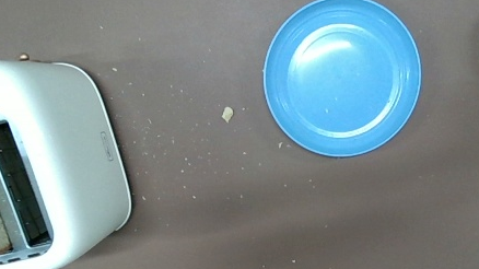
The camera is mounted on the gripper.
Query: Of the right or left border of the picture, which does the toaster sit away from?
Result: right
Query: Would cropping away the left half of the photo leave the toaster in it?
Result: no
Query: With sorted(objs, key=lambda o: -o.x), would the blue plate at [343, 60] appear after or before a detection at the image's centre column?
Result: before
